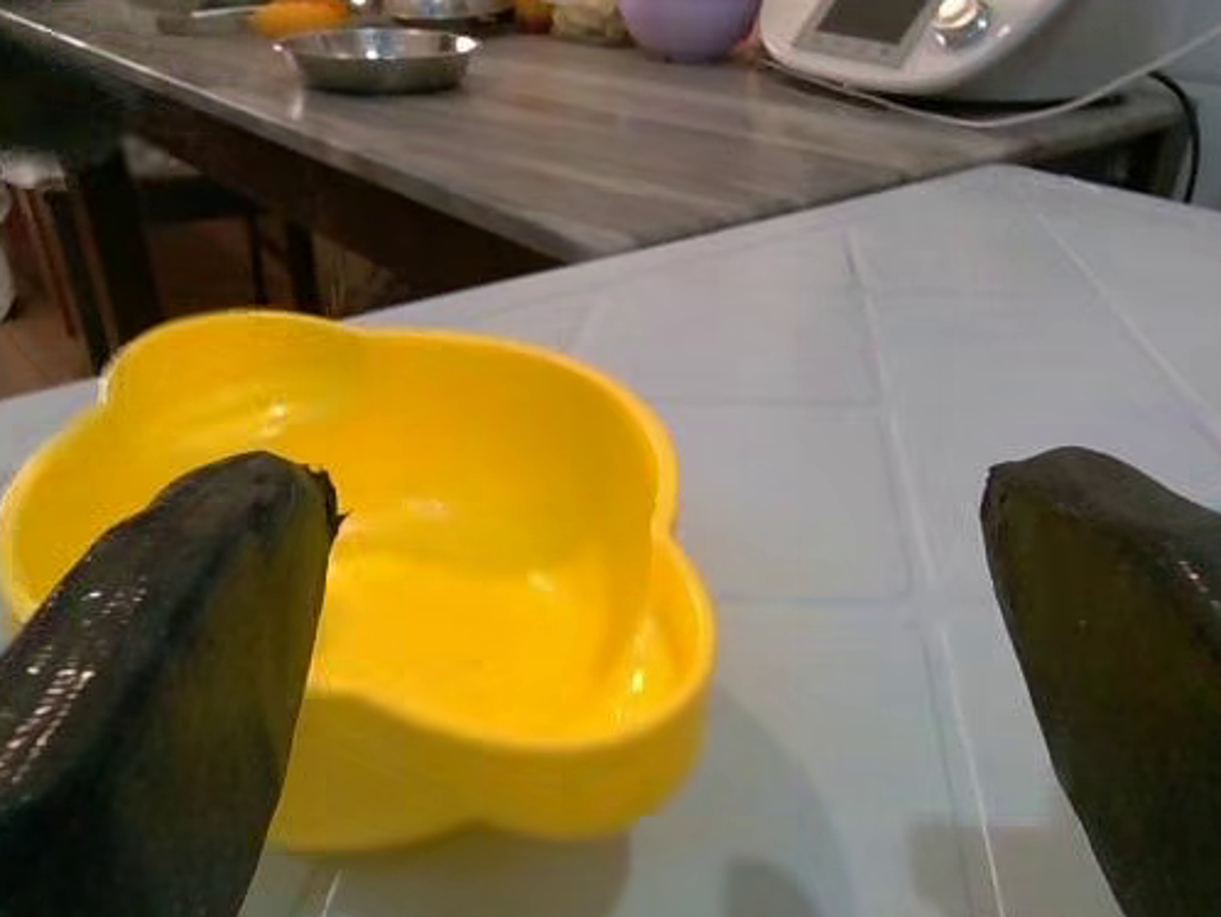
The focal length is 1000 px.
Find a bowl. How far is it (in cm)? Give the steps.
Position in the image: (413, 60)
Edges: (290, 60), (469, 60)
Size in pixels = 469 − 290 = 179 px
True size ≈ 13.8 cm
Distance = focal length × true size ÷ size in pixels = 1000 × 13.8 ÷ 179 = 77.1 cm
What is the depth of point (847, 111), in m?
0.770
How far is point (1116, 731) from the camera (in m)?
0.077
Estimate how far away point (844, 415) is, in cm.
31.8
